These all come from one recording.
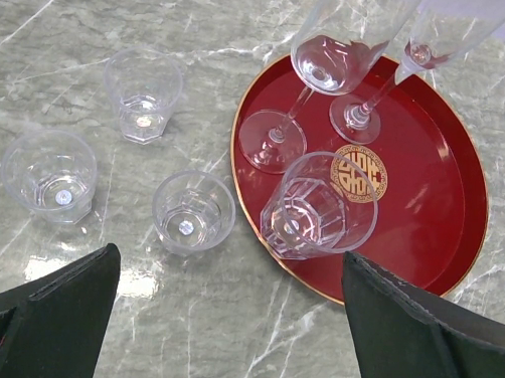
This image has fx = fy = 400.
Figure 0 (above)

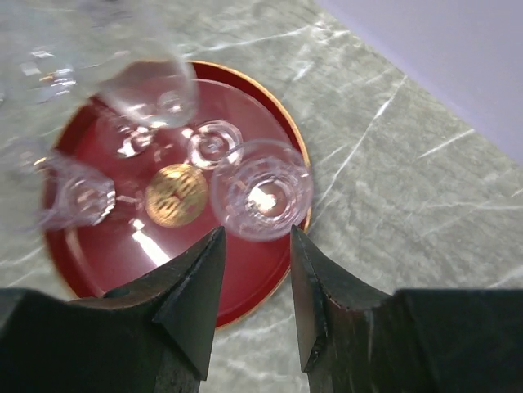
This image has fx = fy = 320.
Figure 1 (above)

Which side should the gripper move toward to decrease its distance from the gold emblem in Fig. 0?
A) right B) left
A
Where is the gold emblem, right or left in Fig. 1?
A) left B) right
A
